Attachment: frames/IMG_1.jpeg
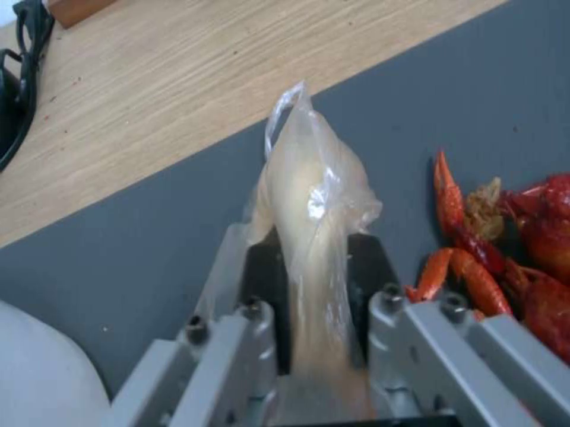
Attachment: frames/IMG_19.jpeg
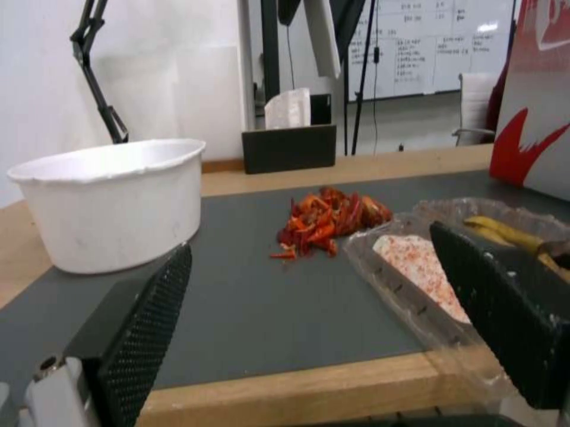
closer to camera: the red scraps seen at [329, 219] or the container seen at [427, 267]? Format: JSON {"estimate": "container"}
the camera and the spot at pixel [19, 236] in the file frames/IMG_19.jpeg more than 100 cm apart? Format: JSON {"estimate": false}
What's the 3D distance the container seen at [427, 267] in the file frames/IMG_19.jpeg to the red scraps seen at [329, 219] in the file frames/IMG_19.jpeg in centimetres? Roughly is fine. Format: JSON {"estimate_cm": 14}
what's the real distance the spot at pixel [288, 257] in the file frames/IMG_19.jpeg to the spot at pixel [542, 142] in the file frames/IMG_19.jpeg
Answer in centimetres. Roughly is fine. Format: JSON {"estimate_cm": 41}
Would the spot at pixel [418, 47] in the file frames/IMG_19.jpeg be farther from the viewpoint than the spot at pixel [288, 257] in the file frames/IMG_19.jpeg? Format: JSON {"estimate": true}
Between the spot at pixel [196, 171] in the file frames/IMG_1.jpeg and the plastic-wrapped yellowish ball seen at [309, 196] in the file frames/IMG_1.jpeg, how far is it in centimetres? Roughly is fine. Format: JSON {"estimate_cm": 11}
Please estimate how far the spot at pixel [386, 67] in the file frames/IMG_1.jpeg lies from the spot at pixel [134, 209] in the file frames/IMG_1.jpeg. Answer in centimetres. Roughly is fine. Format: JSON {"estimate_cm": 19}
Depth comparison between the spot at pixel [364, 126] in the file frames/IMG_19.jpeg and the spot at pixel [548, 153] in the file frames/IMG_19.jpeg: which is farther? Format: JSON {"estimate": "spot at pixel [364, 126] in the file frames/IMG_19.jpeg"}
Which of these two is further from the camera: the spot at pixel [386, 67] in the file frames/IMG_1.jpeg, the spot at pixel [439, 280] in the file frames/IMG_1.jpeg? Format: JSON {"estimate": "spot at pixel [386, 67] in the file frames/IMG_1.jpeg"}
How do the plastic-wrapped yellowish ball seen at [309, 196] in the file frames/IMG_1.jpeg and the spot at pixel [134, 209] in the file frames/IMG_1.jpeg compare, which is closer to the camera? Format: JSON {"estimate": "plastic-wrapped yellowish ball seen at [309, 196] in the file frames/IMG_1.jpeg"}
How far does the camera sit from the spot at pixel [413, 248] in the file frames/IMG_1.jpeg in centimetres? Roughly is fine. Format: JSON {"estimate_cm": 14}
